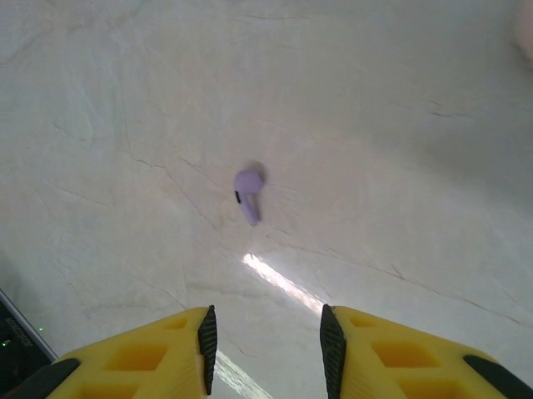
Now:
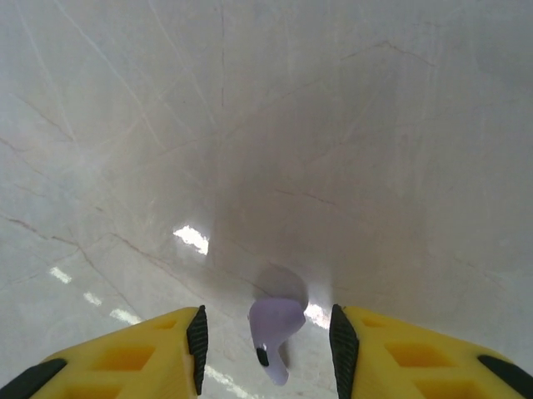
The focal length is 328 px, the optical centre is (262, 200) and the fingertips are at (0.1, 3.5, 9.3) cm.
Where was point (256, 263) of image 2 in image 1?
[240, 159]
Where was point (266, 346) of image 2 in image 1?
[238, 189]
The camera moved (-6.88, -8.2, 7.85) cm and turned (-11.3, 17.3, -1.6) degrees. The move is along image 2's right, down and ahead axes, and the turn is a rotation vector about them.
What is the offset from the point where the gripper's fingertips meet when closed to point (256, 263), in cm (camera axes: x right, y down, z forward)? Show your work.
In image 1: (240, 159)
Lens distortion: small
Without the rotation = (240, 159) rotated by (11.3, -17.3, 1.6) degrees = (133, 83)
Shift in y = 83 - 263 = -180 px
Pixels from centre = 83 - 200 = -117 px
Depth = (focal length × move down - pixels from centre × move ahead) / shift = (328 × (-8.2) - (-117) × 7.85) / (-180) = (-2689.6 - (-918.45)) / (-180) = -1771.15 / (-180) = 9.8 cm
Right of the camera = (x - centre x) × depth / focal length = (256 - 262) × 9.8 / 328 = -0.2 cm
Down from the camera = (y - centre y) × depth / focal length = (263 - 200) × 9.8 / 328 = 1.9 cm
Offset = (right, down, depth) - fingertips = (-0.2, 1.9, 9.8) - (0.1, 3.5, 9.3) = (-0.3, -1.6, 0.5) cm
Between the fingers? maybe
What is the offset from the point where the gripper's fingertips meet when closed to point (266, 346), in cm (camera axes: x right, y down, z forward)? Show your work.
In image 1: (238, 189)
Lens distortion: small
Without the rotation = (238, 189) rotated by (11.3, -17.3, 1.6) degrees = (132, 117)
Shift in y = 117 - 346 = -229 px
Pixels from centre = 117 - 200 = -83 px
Depth = (focal length × move down - pixels from centre × move ahead) / shift = (328 × (-8.2) - (-83) × 7.85) / (-229) = (-2689.6 - (-651.55)) / (-229) = -2038.05 / (-229) = 8.9 cm
Right of the camera = (x - centre x) × depth / focal length = (266 - 262) × 8.9 / 328 = 0.1 cm
Down from the camera = (y - centre y) × depth / focal length = (346 - 200) × 8.9 / 328 = 4.0 cm
Offset = (right, down, depth) - fingertips = (0.1, 4.0, 8.9) - (0.1, 3.5, 9.3) = (0.0, 0.5, -0.4) cm
Between the fingers? yes
